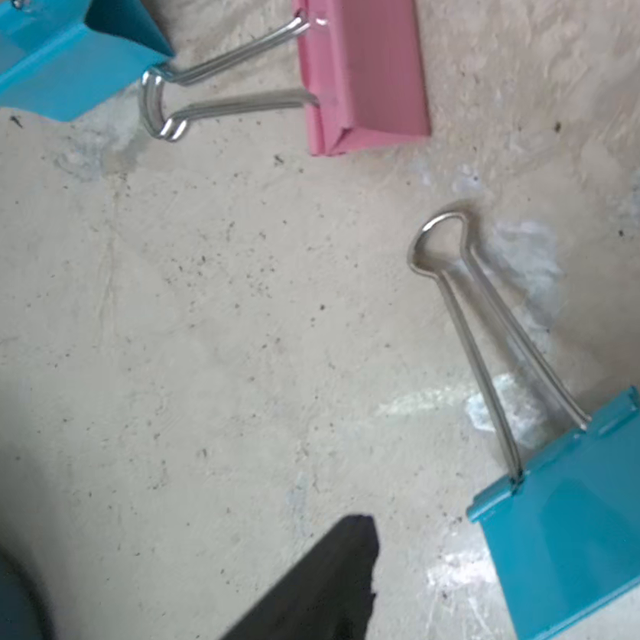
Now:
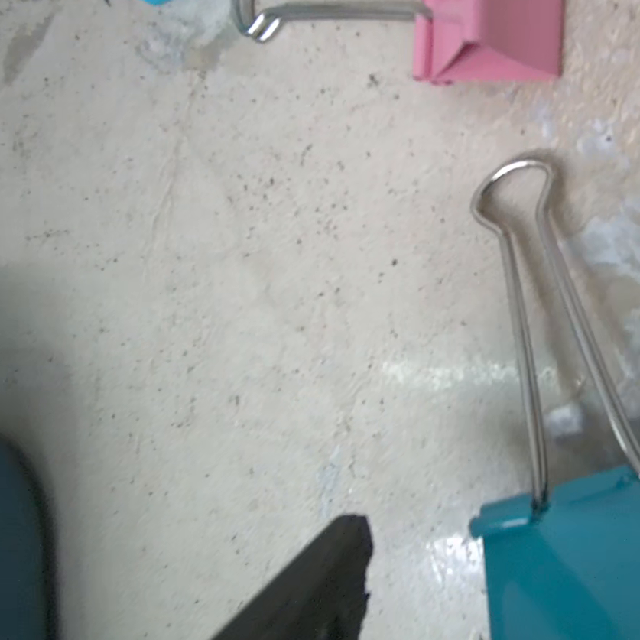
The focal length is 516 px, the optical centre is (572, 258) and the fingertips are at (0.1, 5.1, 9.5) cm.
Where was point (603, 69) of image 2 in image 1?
[462, 124]
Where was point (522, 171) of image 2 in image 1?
[443, 223]
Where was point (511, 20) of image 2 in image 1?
[379, 102]
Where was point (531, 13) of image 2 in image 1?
[397, 89]
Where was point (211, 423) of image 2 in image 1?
[184, 478]
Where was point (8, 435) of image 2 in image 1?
out of view
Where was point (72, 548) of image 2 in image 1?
[69, 623]
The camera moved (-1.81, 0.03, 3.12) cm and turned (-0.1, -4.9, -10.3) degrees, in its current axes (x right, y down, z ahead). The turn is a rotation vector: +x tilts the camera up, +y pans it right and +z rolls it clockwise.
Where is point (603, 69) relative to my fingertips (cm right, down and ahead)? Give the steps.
Match in image 1: (462, 124)
Lens distortion: small
Corrected for the turn = (462, 124) rotated by (0.1, 4.9, 10.3) degrees = (532, 111)
Parallax in x = 532 - 603 = -71 px
Pixels from centre = 532 - 572 = -40 px
Depth = (focal length · move right - pixels from centre · move ahead) / parallax = (516 · (-1.81) - (-40) · 3.12) / (-71) = (-933.96 - (-124.8)) / (-71) = -809.16 / (-71) = 11.4 cm
Right of the camera ≈ 0.7 cm
Down from the camera ≈ -3.9 cm
Offset = (right, down, depth) - fingertips = (0.7, -3.9, 11.4) - (0.1, 5.1, 9.5) = (0.6, -9.0, 1.9) cm
Between the fingers? no
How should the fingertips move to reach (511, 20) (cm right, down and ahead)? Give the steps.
Match in image 1: (379, 102)
Lens distortion: small
Corrected for the turn = (379, 102) rotated by (0.1, 4.9, 10.3) degrees = (457, 78)
Parallax in y = 78 - 20 = 58 px
Pixels from centre = 78 - 258 = -180 px
Depth = (focal length · move down - pixels from centre · move ahead) / parallax = (516 · 0.03 - (-180) · 3.12) / 58 = (15.48 - (-561.6)) / 58 = 577.08 / 58 = 9.9 cm
Right of the camera ≈ -1.2 cm
Down from the camera ≈ -4.3 cm
Offset = (right, down, depth) - fingertips = (-1.2, -4.3, 9.9) - (0.1, 5.1, 9.5) = (-1.3, -9.4, 0.4) cm
Between the fingers? no
